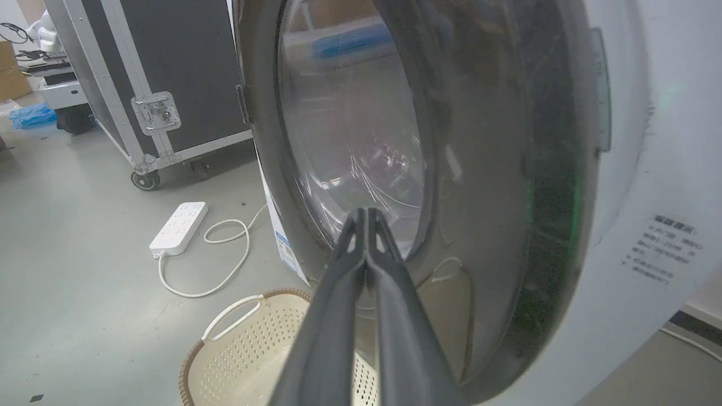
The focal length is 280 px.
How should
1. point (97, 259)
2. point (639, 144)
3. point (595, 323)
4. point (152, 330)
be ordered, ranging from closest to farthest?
point (639, 144) < point (595, 323) < point (152, 330) < point (97, 259)

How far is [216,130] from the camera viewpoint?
41.28 inches

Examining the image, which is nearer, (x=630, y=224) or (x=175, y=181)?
(x=630, y=224)

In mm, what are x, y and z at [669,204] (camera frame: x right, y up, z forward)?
(187, 11, 164)

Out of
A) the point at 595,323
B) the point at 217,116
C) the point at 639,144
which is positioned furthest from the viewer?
the point at 217,116

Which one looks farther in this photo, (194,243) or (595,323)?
(194,243)

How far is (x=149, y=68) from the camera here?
833 mm

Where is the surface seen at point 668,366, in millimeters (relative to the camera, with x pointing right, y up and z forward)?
(609, -292, 523)

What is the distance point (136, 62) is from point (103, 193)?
56.8 centimetres

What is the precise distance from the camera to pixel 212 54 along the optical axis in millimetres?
943

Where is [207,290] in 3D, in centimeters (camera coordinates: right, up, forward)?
(-40.6, -17.5, 70.1)

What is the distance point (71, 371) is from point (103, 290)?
22.7cm

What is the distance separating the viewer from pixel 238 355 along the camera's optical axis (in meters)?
0.513

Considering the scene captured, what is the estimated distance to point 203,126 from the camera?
3.311 feet

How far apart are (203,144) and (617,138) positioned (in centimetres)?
118.0

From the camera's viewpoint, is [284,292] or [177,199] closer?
[284,292]

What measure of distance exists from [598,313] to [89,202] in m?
1.492

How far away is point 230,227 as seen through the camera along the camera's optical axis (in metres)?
0.894

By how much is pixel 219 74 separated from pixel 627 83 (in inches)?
45.62

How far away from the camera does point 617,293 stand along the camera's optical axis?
20.5 centimetres

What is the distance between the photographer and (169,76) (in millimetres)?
878

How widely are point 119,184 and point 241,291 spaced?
89.0cm

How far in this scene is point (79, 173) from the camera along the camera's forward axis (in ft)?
3.898
